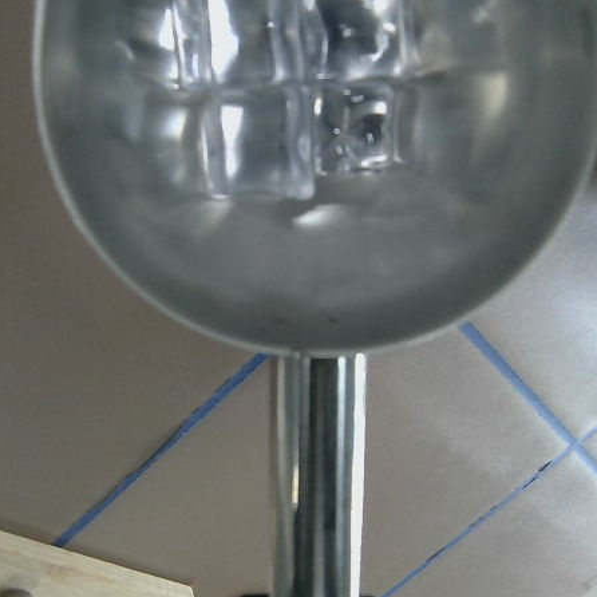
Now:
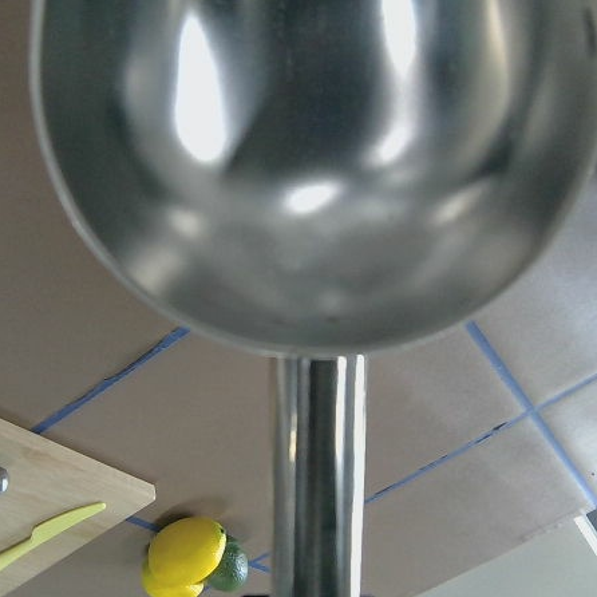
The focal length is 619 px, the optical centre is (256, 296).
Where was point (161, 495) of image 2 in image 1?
[200, 596]
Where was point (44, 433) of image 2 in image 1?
[67, 545]
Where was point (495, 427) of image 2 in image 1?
[541, 468]
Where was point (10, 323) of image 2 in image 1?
[19, 428]
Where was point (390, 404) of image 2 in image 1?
[429, 459]
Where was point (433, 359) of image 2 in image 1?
[466, 404]
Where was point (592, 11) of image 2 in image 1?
moved
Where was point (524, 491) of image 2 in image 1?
[581, 534]
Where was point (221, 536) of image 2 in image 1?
out of view
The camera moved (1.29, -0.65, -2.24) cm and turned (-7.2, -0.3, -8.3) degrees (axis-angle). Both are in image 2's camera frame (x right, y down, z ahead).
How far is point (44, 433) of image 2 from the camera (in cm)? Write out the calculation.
Match in image 1: (67, 545)
Lens distortion: small
With the camera's turn undone = (67, 545) rotated by (7.2, 0.3, 8.3) degrees = (51, 431)
Disparity in x = 51 − 44 = 7 px, too small to triangulate
Depth ≈ 51.8 cm
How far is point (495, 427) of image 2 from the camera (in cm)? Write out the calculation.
Match in image 1: (541, 468)
Lens distortion: small
With the camera's turn undone = (541, 468) rotated by (7.2, 0.3, 8.3) degrees = (515, 425)
Disparity in x = 515 − 495 = 20 px
Pixels from centre = 515 − 256 = 259 px
Depth = (focal length × move right − pixels from centre × move ahead) / disparity = (619 × 1.29 − 259 × (-2.24)) / 20 = (798.51 − (-580.16)) / 20 = 1378.67 / 20 = 68.9 cm
